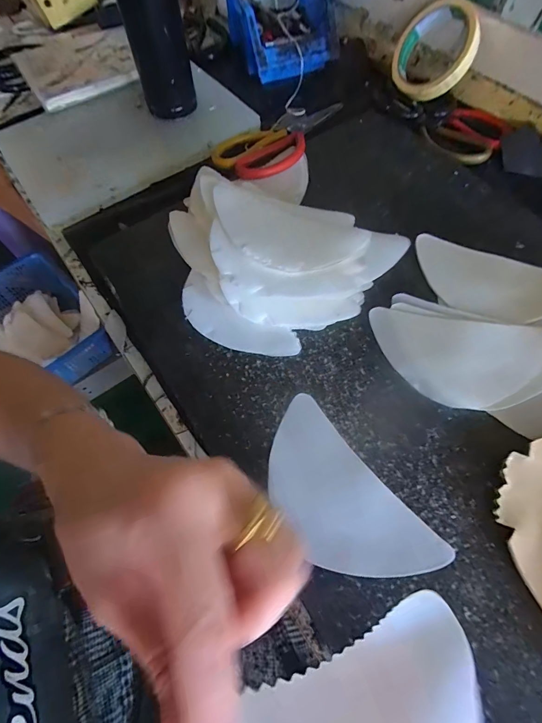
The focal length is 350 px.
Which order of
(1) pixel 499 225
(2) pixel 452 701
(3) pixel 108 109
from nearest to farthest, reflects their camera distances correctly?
(2) pixel 452 701, (1) pixel 499 225, (3) pixel 108 109

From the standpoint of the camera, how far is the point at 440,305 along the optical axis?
311 mm

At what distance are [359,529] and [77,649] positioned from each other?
0.199m

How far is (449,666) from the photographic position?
0.150 m

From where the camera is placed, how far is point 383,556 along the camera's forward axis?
9.08 inches

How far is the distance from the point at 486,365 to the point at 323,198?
0.247 meters

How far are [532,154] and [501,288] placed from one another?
0.731 feet

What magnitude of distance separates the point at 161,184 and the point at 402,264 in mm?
308

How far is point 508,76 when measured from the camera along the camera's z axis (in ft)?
1.393

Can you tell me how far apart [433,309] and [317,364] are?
0.384ft

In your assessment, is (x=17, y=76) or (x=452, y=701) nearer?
(x=452, y=701)

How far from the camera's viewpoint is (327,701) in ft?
0.428

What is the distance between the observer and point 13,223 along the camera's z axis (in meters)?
1.071

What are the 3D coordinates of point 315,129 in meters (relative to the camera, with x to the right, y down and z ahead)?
(0.058, -0.302, 0.451)

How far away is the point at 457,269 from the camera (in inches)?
13.04

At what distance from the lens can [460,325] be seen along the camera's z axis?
0.301 m

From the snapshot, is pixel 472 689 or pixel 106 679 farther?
pixel 106 679

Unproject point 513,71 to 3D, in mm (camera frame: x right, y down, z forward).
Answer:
(292, -349, 420)

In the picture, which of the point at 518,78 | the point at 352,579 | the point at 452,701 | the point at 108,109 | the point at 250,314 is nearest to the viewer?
the point at 452,701

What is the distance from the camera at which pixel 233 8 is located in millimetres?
535

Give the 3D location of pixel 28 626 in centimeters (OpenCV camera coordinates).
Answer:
(-13.3, 14.5, 18.7)

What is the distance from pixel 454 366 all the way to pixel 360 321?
85 millimetres

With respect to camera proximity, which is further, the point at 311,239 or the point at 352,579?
the point at 311,239
